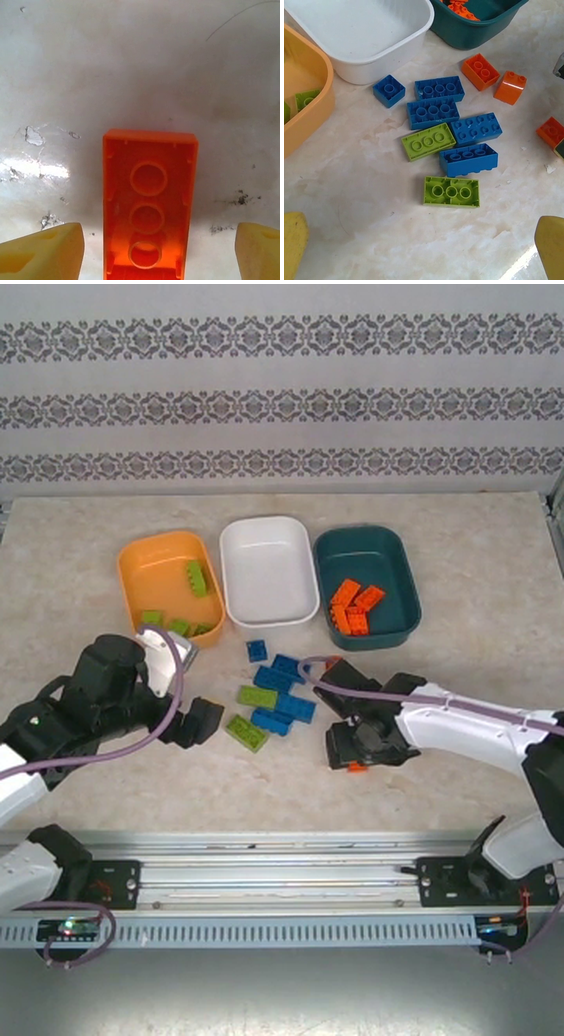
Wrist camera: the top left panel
Say the depth of the orange lego at [150, 195]. Tell me briefly.
=> I'd say 89 mm.
Can you tell how far pixel [155, 165] is from the camera? Tell me briefly.
=> It's roughly 87 mm from the lens.
Estimate the distance between the camera and pixel [212, 120]. Tell me briefly.
=> About 93 mm from the camera.
quick q: pixel [183, 92] under 160 mm from the cam? (Y/N)
=> Y.
What's the distance to pixel [147, 114] from the camera position? Tell me briefly.
=> It's about 94 mm away.
distance camera pixel [27, 152]
Tell me briefly.
=> The camera is 103 mm from pixel [27, 152].
distance camera pixel [223, 208]
Tell me briefly.
=> I'd say 102 mm.
